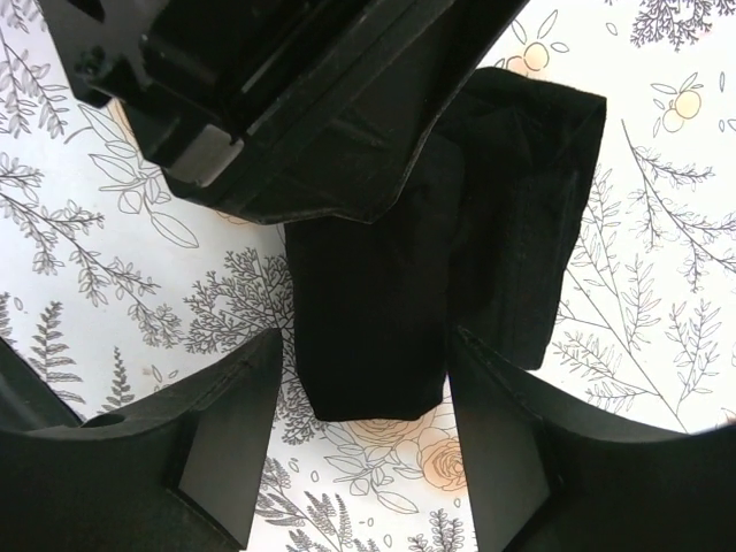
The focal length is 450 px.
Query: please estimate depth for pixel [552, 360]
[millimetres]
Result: 189 mm
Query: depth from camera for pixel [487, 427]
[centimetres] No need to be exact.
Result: 10 cm
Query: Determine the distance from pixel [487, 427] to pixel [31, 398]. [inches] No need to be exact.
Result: 7 in
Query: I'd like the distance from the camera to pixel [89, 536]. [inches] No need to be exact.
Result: 2 in
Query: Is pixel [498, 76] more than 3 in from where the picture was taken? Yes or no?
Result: yes
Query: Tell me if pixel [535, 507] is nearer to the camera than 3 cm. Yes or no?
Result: no
